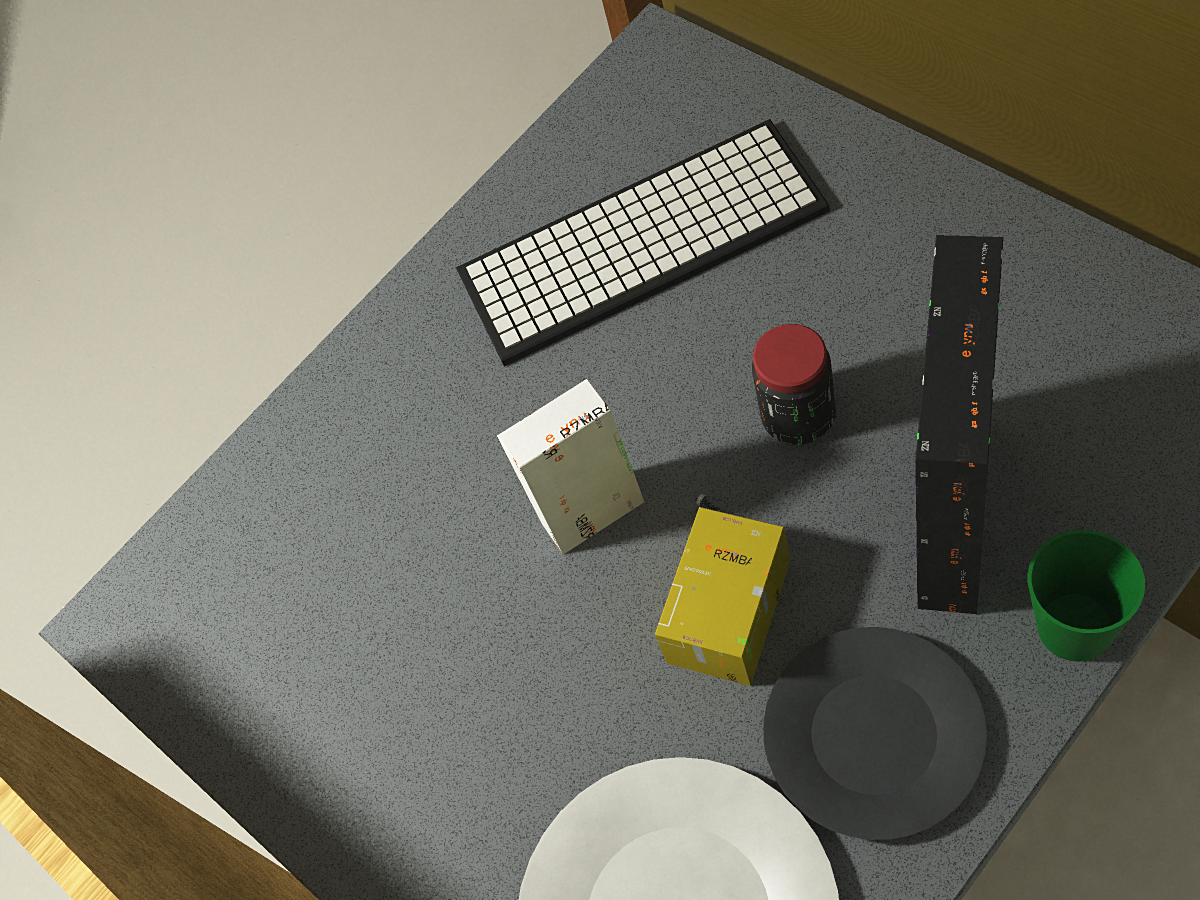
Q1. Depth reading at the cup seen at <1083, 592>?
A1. 125 centimetres.

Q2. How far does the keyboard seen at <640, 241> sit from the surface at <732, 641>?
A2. Roughly 46 centimetres in a straight line.

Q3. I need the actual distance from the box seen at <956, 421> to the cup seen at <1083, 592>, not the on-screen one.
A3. Just about 29 centimetres.

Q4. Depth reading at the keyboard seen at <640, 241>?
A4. 150 centimetres or so.

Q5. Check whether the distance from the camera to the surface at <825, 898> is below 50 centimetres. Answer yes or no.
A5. No

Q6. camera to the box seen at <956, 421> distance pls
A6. I'd say 105 centimetres.

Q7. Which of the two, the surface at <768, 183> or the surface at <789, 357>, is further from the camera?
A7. The surface at <768, 183> is deeper.

